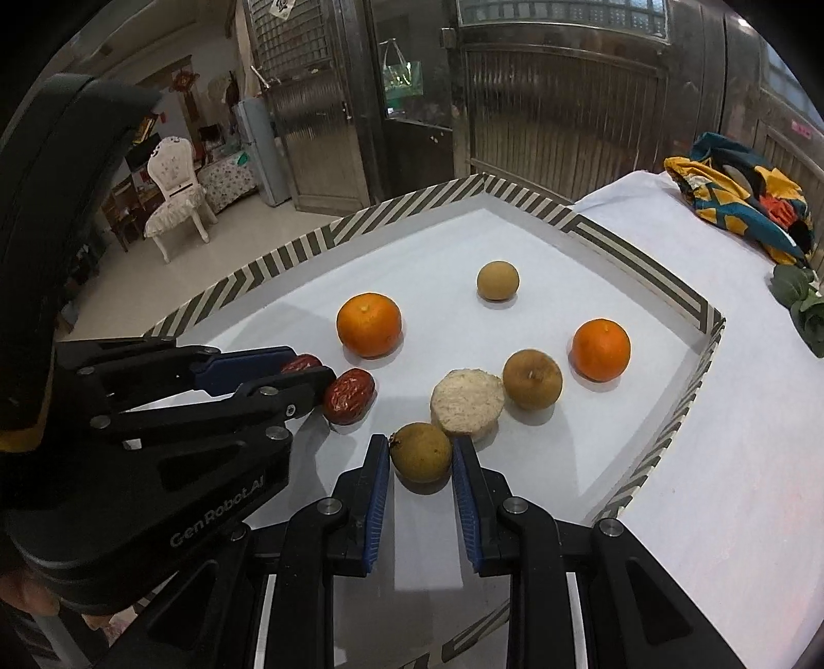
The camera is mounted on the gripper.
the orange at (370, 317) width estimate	0.033 m
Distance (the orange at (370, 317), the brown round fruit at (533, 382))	0.081 m
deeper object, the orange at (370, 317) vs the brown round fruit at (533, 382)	The orange
